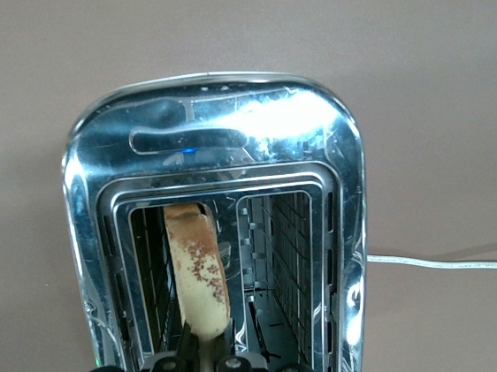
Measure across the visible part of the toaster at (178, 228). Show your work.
Physical size ≈ 14.9 cm
Opposite edges: (69, 225), (364, 234)
Size in pixels = sqrt((364 - 69)^2 + (234 - 225)^2) = 295 px
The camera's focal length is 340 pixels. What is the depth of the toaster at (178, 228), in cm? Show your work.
Depth = focal length * physical size / size in pixels = 340 * 14.9 / 295 = 17.2 cm
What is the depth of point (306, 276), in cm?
20.1
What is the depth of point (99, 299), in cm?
17.5
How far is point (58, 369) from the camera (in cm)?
38.9
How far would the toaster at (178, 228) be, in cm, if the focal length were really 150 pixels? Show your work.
Depth = focal length * physical size / size in pixels = 150 * 14.9 / 295 = 7.6 cm
